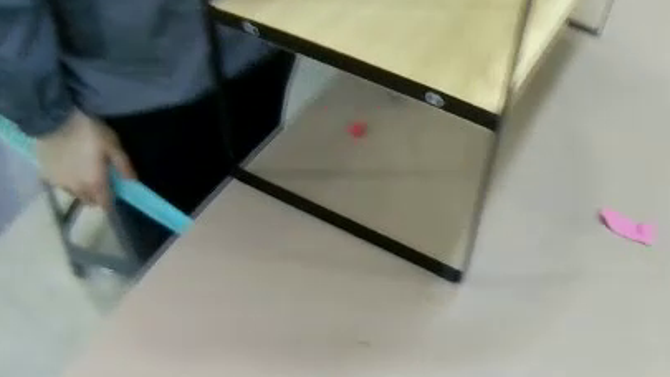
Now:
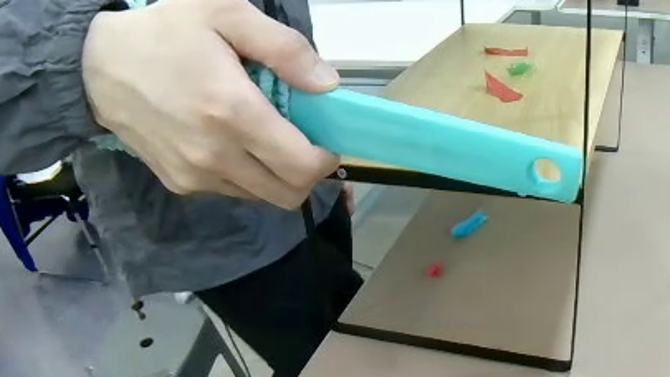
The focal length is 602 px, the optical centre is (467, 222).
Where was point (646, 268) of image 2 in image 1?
[579, 184]
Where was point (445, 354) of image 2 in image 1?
[340, 232]
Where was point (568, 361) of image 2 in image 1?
[460, 272]
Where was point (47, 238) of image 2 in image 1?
out of view
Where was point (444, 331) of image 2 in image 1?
[346, 204]
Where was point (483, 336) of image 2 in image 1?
[384, 219]
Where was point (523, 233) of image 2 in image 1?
hidden
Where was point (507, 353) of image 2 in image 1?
[400, 246]
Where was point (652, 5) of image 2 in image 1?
out of view
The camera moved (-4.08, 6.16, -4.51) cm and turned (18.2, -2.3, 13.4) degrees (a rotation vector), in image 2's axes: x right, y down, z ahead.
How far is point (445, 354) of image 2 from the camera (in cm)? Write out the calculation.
Match in image 1: (340, 232)
Lens distortion: small
Without the rotation = (340, 232) rotated by (-18.2, 2.3, -13.4) degrees = (387, 457)
Disparity in y = 457 - 354 = 103 px
Pixels from centre = 457 - 222 = 235 px
Depth = (focal length · move down - pixels from centre · move ahead) / disparity = (602 · 6.16 - 235 · (-4.51)) / 103 = (3708.32 - (-1059.85)) / 103 = 4768.17 / 103 = 46.3 cm
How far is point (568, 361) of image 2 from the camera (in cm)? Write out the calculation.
Match in image 1: (460, 272)
Lens distortion: small
Without the rotation = (460, 272) rotated by (-18.2, 2.3, -13.4) degrees = (521, 472)
Disparity in y = 472 - 361 = 111 px
Pixels from centre = 472 - 222 = 250 px
Depth = (focal length · move down - pixels from centre · move ahead) / disparity = (602 · 6.16 - 250 · (-4.51)) / 111 = (3708.32 - (-1127.5)) / 111 = 4835.82 / 111 = 43.6 cm
